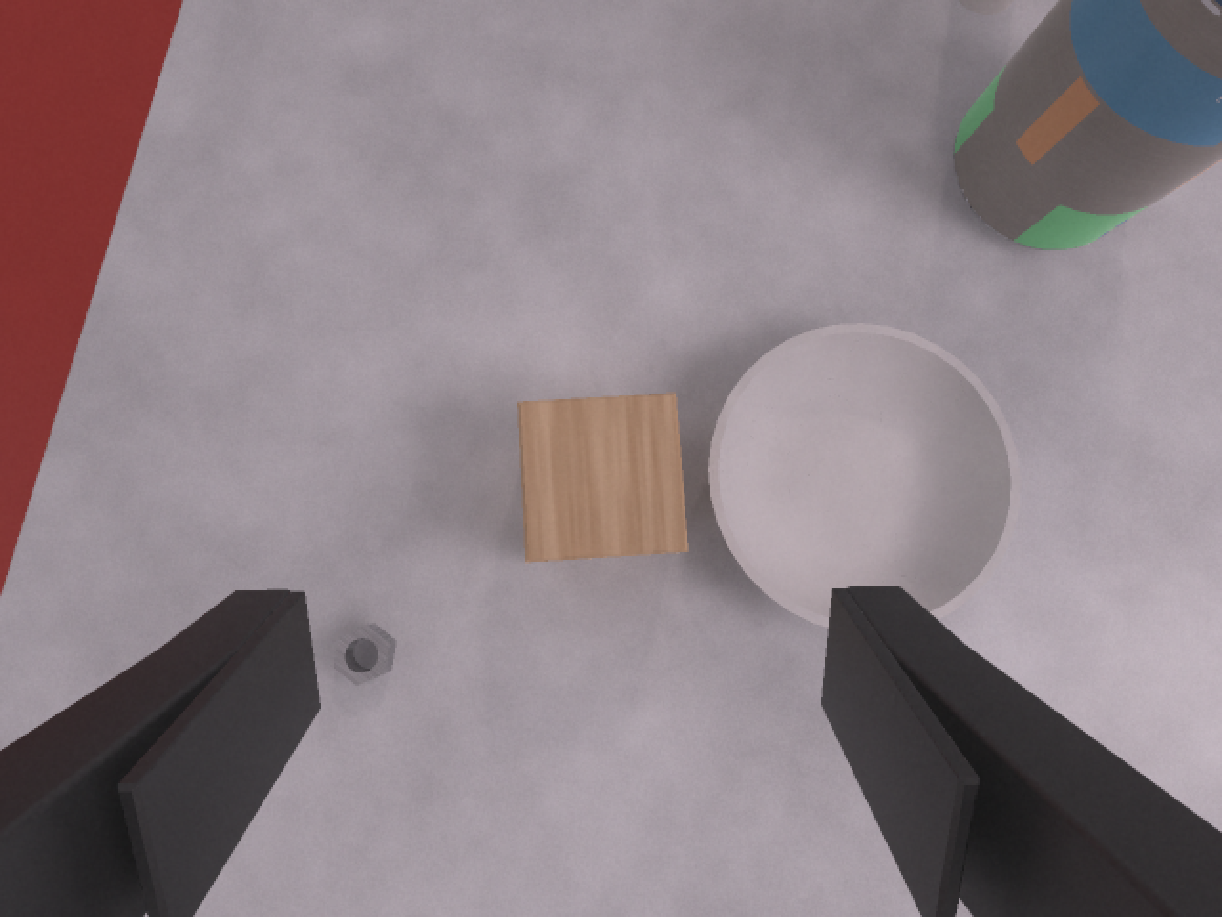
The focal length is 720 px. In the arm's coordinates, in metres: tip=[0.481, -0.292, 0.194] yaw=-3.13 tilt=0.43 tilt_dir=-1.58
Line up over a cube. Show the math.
Cube: at (602, 478)
Going straight down, the gripper lands at: (586, 601)
Gap right in the picture ≈ 0.005 m
Gap up in the picture ≈ 0.036 m
Picture right, in the arm's axes = (cos(yaw), sin(yaw)) = (cos(-3.13), sin(-3.13)) = (-1.000, -0.012)
Picture up, in the arm's axes = (-sin(yaw), cos(yaw)) = (0.012, -1.000)
Move = gap right * picture right + gap up * picture up = 0.005 * (-1.000, -0.012) + 0.036 * (0.012, -1.000) = (-0.005, -0.036) m
Target = tip + move = (0.481, -0.292) + (-0.005, -0.036) = (0.476, -0.328) m
Distance to move = sqrt((-0.005)^2 + (-0.036)^2) = 0.036 m
Lined up before moving (within 0.02 m)? 0.036 >= 0.02, so no
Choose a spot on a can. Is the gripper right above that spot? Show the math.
Can: at (1095, 119)
Going straight down, the gripper lands at: (586, 601)
Gap right in the picture ≈ 0.140 m
Gap up in the picture ≈ 0.131 m
Picture right, in the arm's axes = (cos(yaw), sin(yaw)) = (cos(-3.13), sin(-3.13)) = (-1.000, -0.012)
Picture up, in the arm's axes = (-sin(yaw), cos(yaw)) = (0.012, -1.000)
Move = gap right * picture right + gap up * picture up = 0.140 * (-1.000, -0.012) + 0.131 * (0.012, -1.000) = (-0.138, -0.133) m
Target = tip + move = (0.481, -0.292) + (-0.138, -0.133) = (0.343, -0.425) m
Distance to move = sqrt((-0.138)^2 + (-0.133)^2) = 0.192 m
Lined up (within 0.02 m)? 0.192 >= 0.02, so no
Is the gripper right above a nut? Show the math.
Nut: at (348, 658)
Going straight down, the gripper lands at: (586, 601)
Gap right in the picture ≈ -0.075 m
Gap up in the picture ≈ -0.016 m
Picture right, in the arm's axes = (cos(yaw), sin(yaw)) = (cos(-3.13), sin(-3.13)) = (-1.000, -0.012)
Picture up, in the arm's axes = (-sin(yaw), cos(yaw)) = (0.012, -1.000)
Move = gap right * picture right + gap up * picture up = -0.075 * (-1.000, -0.012) + (-0.016) * (0.012, -1.000) = (0.075, 0.017) m
Target = tip + move = (0.481, -0.292) + (0.075, 0.017) = (0.556, -0.275) m
Distance to move = sqrt(0.075^2 + 0.017^2) = 0.077 m
Lined up (within 0.02 m)? 0.077 >= 0.02, so no
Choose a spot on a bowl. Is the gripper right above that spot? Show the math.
Bowl: at (863, 470)
Going straight down, the gripper lands at: (586, 601)
Gap right in the picture ≈ 0.094 m
Gap up in the picture ≈ 0.043 m
Picture right, in the arm's axes = (cos(yaw), sin(yaw)) = (cos(-3.13), sin(-3.13)) = (-1.000, -0.012)
Picture up, in the arm's axes = (-sin(yaw), cos(yaw)) = (0.012, -1.000)
Move = gap right * picture right + gap up * picture up = 0.094 * (-1.000, -0.012) + 0.043 * (0.012, -1.000) = (-0.093, -0.044) m
Target = tip + move = (0.481, -0.292) + (-0.093, -0.044) = (0.388, -0.336) m
Distance to move = sqrt((-0.093)^2 + (-0.044)^2) = 0.103 m
Lined up (within 0.02 m)? 0.103 >= 0.02, so no
